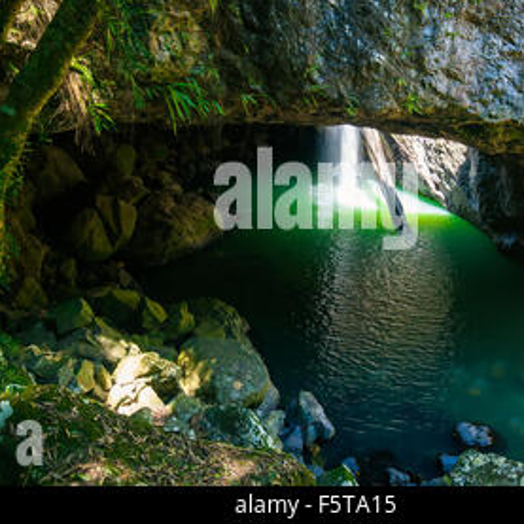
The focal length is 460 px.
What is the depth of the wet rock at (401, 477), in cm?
513.3
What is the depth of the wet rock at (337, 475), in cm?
400.8
